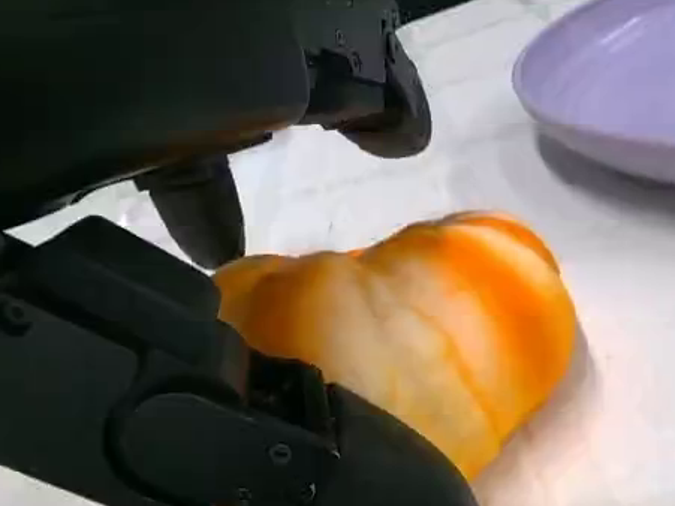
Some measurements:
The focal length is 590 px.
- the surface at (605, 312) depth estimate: 17 cm
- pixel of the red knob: not in the image
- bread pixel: (430, 325)
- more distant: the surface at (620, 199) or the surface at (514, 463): the surface at (620, 199)
